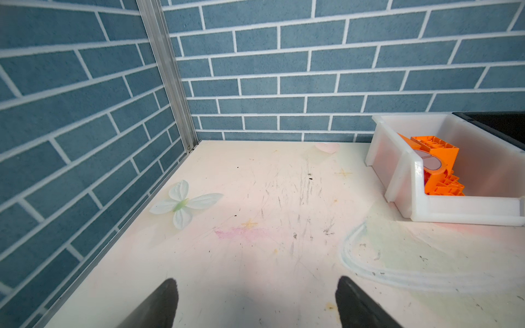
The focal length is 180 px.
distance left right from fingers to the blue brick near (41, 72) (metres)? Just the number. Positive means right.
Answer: -0.278
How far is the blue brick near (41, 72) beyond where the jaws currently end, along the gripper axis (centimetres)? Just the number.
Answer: 20.7
